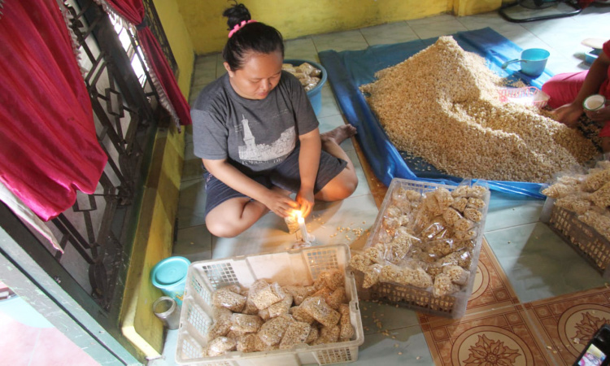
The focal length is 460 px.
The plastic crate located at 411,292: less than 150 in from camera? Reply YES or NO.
YES
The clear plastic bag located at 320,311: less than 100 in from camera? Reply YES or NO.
YES
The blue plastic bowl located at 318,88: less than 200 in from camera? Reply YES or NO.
YES
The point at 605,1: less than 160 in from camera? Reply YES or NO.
YES
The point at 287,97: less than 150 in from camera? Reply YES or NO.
YES
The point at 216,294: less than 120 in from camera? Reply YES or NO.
YES
